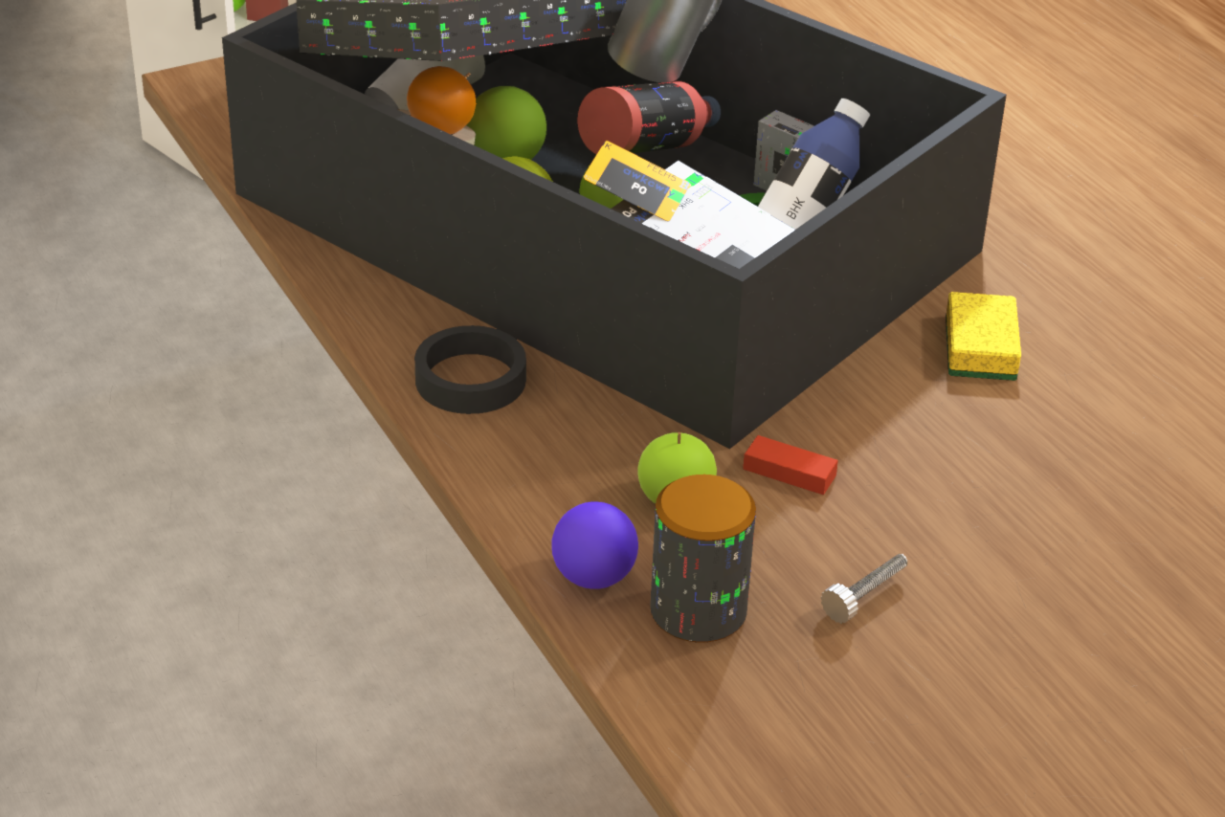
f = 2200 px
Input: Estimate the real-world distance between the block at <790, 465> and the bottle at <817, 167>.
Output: 0.31 m
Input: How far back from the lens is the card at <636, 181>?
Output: 1.95 m
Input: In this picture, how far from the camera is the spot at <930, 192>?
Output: 1.95 m
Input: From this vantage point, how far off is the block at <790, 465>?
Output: 1.80 m
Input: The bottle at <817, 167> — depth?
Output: 1.97 m
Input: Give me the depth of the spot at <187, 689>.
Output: 2.61 m
